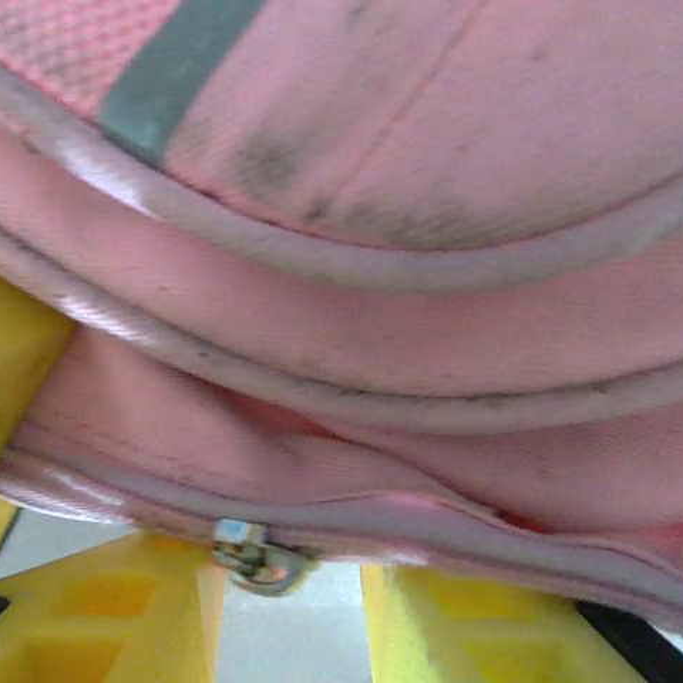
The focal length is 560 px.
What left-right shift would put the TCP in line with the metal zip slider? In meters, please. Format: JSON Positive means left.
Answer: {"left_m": 0.005}
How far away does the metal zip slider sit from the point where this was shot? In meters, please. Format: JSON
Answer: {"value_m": 0.073}
